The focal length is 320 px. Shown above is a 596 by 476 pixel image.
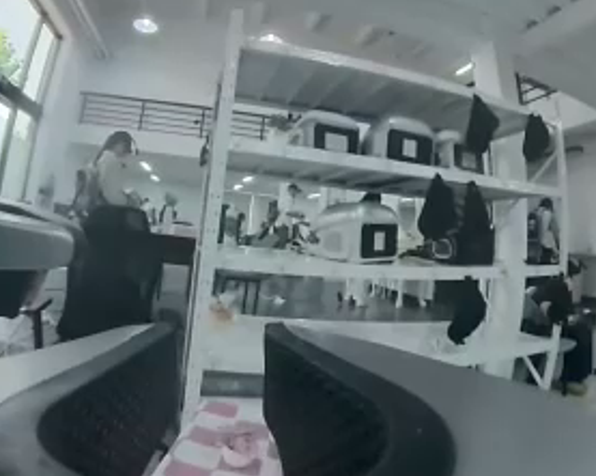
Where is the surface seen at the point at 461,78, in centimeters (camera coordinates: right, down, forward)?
(322.8, -284.4, 556.6)

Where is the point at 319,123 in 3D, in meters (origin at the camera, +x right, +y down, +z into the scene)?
(0.102, -0.481, 1.347)

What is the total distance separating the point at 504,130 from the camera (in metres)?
1.902

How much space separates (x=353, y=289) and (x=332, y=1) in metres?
3.226

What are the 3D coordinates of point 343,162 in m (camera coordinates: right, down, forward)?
(0.178, -0.283, 1.239)

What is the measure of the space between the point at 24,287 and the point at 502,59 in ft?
9.854

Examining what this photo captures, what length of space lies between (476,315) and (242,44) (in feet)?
4.876

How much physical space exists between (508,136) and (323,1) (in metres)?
1.579

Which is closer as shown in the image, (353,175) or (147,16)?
(353,175)

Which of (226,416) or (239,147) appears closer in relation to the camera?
(226,416)

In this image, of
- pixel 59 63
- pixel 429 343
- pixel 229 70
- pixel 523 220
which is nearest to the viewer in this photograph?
pixel 229 70

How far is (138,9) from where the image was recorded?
14.940 feet

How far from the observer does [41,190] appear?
4853 millimetres

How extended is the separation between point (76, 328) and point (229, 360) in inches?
31.73

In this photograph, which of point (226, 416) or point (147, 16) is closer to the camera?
point (226, 416)

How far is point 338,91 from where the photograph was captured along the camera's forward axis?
5.041 ft

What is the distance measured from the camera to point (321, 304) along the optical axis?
13.223ft

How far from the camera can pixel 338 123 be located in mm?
1391

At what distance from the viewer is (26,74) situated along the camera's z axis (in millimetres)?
3933

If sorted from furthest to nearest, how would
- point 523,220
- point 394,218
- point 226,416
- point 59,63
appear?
1. point 59,63
2. point 523,220
3. point 394,218
4. point 226,416

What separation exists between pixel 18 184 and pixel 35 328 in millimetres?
5265

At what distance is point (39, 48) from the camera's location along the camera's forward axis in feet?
13.463

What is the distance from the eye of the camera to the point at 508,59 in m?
2.192
